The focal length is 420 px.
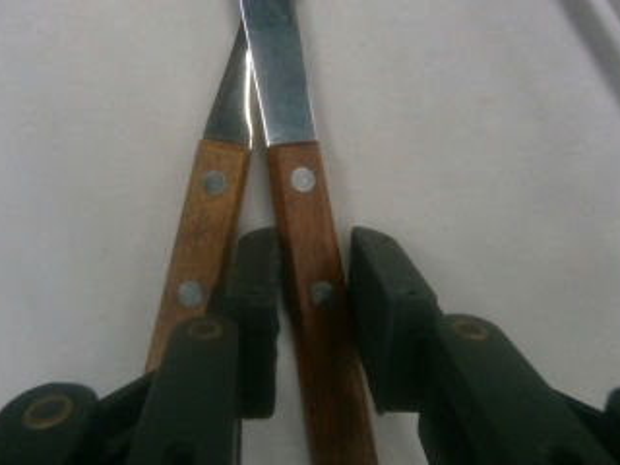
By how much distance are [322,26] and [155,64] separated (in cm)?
4.8

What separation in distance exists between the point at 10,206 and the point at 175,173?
0.047m

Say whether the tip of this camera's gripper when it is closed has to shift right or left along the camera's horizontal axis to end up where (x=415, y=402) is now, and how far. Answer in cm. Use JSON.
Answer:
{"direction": "right", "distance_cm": 1.8}

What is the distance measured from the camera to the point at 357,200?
0.115 metres

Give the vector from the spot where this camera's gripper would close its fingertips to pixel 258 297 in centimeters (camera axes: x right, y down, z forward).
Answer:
(-0.8, 0.2, -4.2)

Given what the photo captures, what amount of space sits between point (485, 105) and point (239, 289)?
3.44 inches

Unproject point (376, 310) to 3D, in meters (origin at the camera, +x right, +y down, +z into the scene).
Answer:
(0.012, 0.014, 0.076)

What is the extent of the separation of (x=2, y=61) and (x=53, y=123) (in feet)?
0.078

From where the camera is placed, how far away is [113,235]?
11.0 cm

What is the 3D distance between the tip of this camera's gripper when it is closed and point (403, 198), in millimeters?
31

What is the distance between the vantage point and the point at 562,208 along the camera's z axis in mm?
118

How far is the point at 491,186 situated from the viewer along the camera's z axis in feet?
0.384

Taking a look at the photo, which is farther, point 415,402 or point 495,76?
point 495,76

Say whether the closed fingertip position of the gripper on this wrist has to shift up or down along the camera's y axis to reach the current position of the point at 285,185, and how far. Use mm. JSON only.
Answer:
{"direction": "up", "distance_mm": 19}

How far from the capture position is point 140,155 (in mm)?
112

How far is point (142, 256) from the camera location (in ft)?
0.362

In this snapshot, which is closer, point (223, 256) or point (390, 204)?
point (223, 256)

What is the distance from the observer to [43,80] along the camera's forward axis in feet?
0.368

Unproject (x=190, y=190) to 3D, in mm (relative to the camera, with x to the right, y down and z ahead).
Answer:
(-29, -10, 102)

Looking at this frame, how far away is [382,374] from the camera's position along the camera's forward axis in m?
0.074

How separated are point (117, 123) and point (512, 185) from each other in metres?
0.109

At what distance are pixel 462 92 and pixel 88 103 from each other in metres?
0.103

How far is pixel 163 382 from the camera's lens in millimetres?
52

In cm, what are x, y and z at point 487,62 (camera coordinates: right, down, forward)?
(4.8, -4.7, 11.9)

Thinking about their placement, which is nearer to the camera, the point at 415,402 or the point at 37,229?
the point at 415,402
